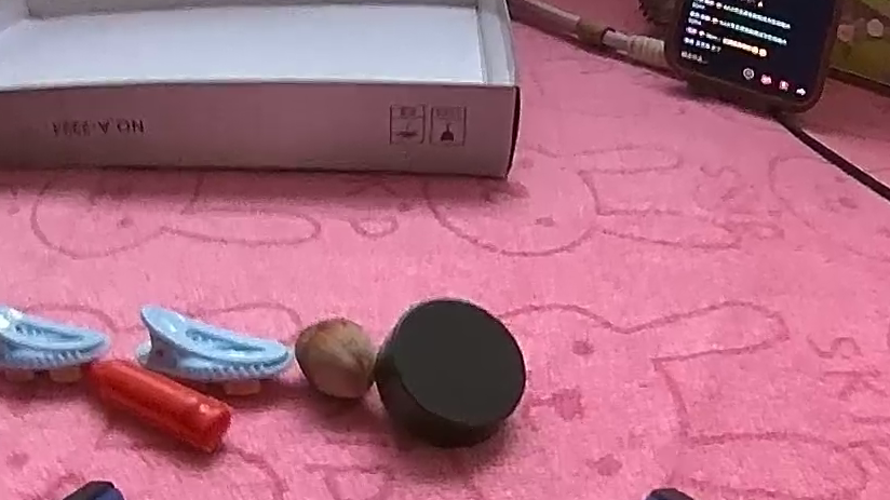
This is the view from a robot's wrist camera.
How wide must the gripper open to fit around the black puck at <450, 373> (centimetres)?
The width across the black puck at <450, 373> works out to 3.3 centimetres.
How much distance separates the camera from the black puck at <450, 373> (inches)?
Along the camera's viewing axis, the black puck at <450, 373> is 7.1 inches out.
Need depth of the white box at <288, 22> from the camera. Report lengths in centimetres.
The distance between the lens and the white box at <288, 22> is 43.7 centimetres.
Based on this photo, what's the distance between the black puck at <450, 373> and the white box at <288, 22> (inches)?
Measured in 3D, the distance from the black puck at <450, 373> to the white box at <288, 22> is 12.5 inches.
